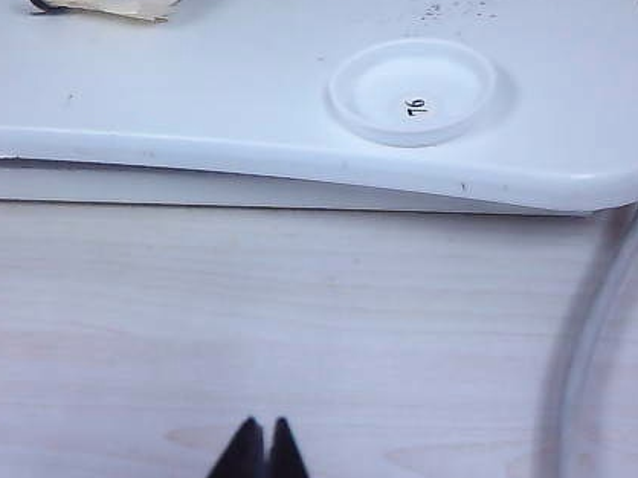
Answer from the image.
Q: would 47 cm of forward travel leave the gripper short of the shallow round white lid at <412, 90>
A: No.
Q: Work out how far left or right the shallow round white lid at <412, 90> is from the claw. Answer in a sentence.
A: Laterally, the shallow round white lid at <412, 90> lies away from the gripper tips by 3.8 cm to the right.
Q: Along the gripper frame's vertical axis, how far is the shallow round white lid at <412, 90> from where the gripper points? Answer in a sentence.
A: The up/down move of the end effector in its own frame that lines it up with the shallow round white lid at <412, 90> is 4.8 cm down.
